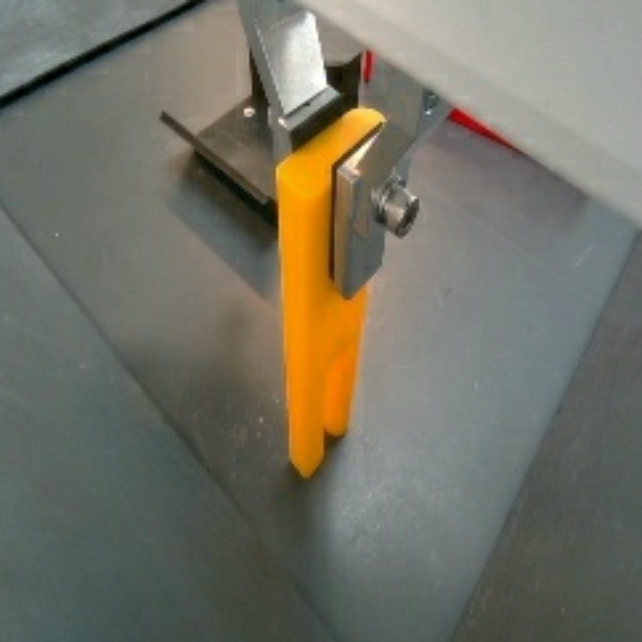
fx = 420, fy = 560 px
Which of these is closer to the viewer: the surface at (184, 356) or the surface at (67, 41)? the surface at (184, 356)
The surface at (332, 240) or the surface at (630, 449), which one's closer? the surface at (332, 240)
Tell me: the surface at (27, 14) or the surface at (263, 163), which is nearer the camera? the surface at (263, 163)
Work out how far the surface at (14, 290) is from the camera's viewpoint. 24.6 centimetres
Measure the straight-line distance from the surface at (27, 14) to the surface at (184, 356). 34.7 centimetres
